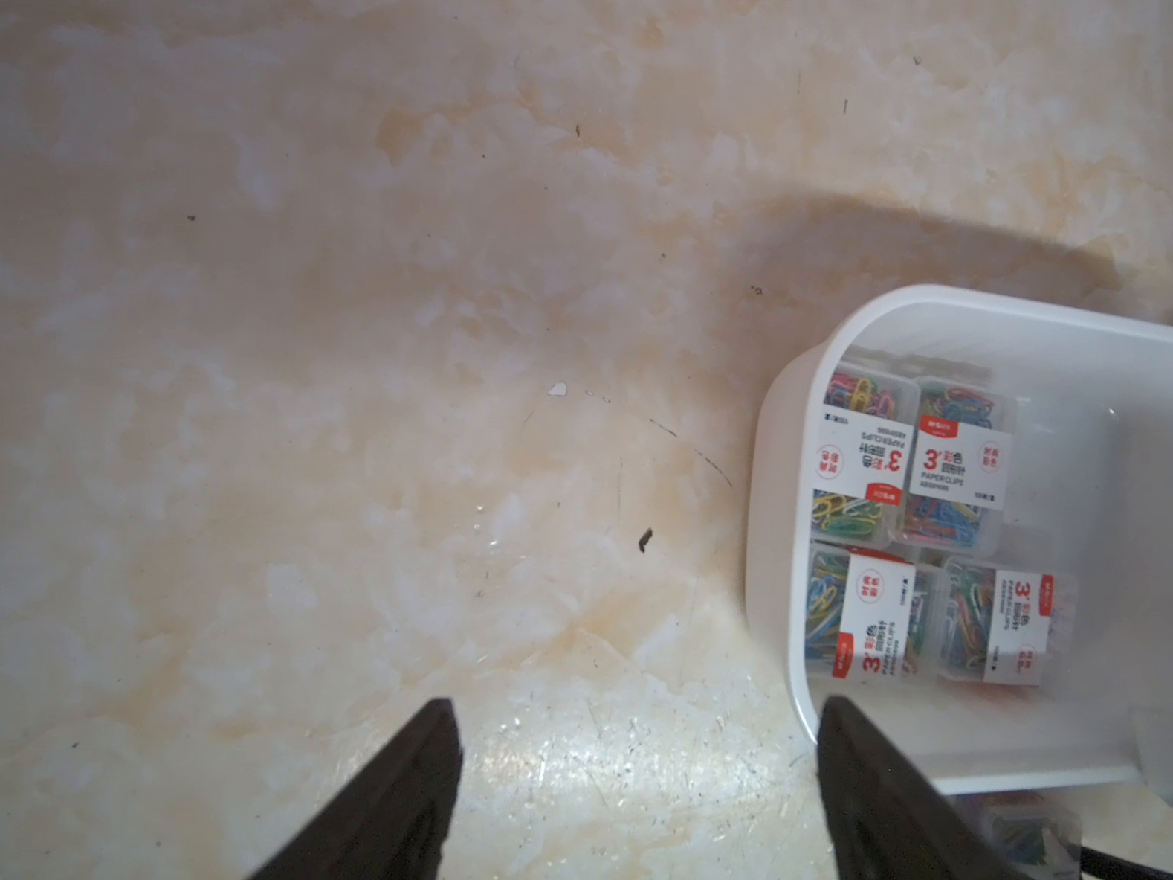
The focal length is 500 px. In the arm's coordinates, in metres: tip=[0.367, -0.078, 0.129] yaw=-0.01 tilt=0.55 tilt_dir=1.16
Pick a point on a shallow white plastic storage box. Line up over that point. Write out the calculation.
Shallow white plastic storage box: pixel (1165, 472)
Going straight down, the gripper lands at: (569, 579)
Gap right in the image ≈ 0.312 m
Gap up in the image ≈ 0.038 m
Image right, in the arm's axes = (cos(yaw), sin(yaw)) = (cos(-0.01), sin(-0.01)) = (1.000, -0.010)
Image up, in the arm's axes = (-sin(yaw), cos(yaw)) = (0.010, 1.000)
Move = gap right × image right + gap up × image up = 0.312 × (1.000, -0.010) + 0.038 × (0.010, 1.000) = (0.312, 0.035) m
New position = tip + move = (0.367, -0.078) + (0.312, 0.035) = (0.679, -0.043) m
Distance to move = √(0.312² + 0.035²) = 0.314 m
Already lined up (within 0.02 m)? 0.314 ≥ 0.02, so no
